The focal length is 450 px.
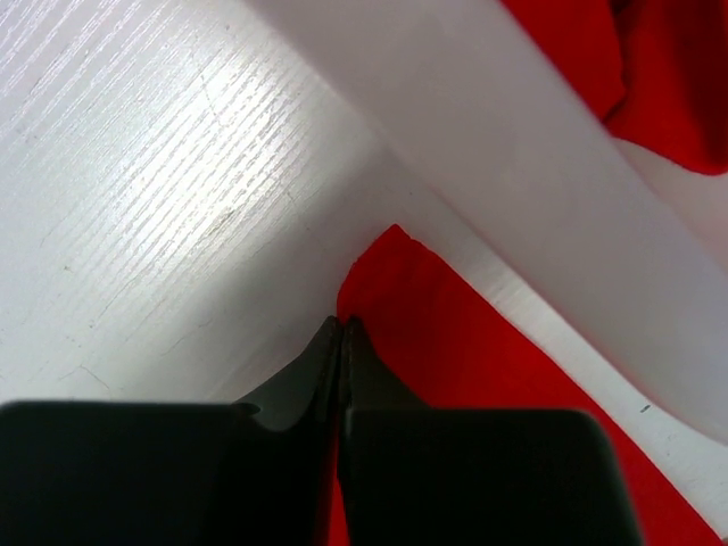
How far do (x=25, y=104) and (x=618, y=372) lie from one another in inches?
8.39

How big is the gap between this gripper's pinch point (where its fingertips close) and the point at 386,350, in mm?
17

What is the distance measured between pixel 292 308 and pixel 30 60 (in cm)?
10.0

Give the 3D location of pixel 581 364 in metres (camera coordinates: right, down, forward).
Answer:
(0.081, 0.032, 0.165)

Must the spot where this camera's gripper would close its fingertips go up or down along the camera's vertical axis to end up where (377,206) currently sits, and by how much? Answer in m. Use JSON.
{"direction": "up", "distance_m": 0.040}

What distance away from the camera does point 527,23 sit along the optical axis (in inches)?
5.02

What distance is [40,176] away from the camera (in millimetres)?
127

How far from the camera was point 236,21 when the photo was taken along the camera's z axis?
121mm

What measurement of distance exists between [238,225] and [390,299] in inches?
2.13

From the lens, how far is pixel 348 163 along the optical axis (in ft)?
0.443

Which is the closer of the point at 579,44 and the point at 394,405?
the point at 394,405

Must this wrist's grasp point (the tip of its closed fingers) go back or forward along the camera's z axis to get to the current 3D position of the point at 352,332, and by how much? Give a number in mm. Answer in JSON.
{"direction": "back", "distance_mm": 23}

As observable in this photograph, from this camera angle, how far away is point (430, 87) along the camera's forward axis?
0.430 ft

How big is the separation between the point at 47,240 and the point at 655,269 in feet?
0.658

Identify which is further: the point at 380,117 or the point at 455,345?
the point at 455,345

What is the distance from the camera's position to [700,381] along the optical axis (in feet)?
0.569

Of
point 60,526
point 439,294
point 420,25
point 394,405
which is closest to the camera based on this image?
point 60,526

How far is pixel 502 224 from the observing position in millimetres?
146

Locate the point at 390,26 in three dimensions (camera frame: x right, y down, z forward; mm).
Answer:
(7, -72, 125)

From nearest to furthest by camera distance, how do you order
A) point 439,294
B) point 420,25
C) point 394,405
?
point 394,405 → point 420,25 → point 439,294

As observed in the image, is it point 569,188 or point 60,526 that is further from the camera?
point 569,188

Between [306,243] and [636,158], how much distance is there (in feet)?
0.363

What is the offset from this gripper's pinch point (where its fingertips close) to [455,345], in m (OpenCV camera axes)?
(0.038, 0.006, 0.007)

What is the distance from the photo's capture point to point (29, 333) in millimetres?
141

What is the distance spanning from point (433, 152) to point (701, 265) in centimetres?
10.7

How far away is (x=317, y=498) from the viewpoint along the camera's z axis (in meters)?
0.067

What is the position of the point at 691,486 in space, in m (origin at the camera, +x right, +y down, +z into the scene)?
(0.140, 0.089, 0.189)
